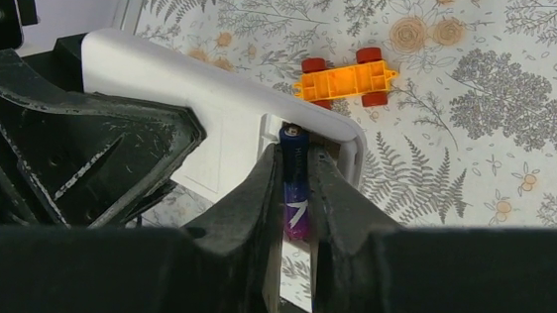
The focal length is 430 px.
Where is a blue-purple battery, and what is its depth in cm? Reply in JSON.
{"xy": [292, 135], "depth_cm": 13.8}
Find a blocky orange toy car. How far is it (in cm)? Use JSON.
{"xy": [363, 78], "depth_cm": 45.9}
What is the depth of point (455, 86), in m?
0.440
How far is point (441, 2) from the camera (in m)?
0.449
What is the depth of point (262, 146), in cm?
15.0
